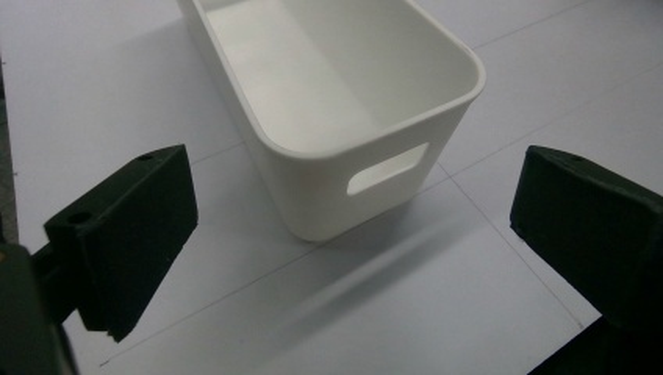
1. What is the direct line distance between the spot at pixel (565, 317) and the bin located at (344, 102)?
19.1 centimetres.
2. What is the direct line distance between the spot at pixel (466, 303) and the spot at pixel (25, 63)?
37.6 centimetres.
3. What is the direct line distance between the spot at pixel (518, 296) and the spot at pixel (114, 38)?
36.6 centimetres.
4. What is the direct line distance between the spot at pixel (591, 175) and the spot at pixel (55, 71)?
35.7 centimetres.
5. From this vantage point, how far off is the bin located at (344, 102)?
25.4 centimetres.
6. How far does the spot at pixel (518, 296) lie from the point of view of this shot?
18.5 centimetres.
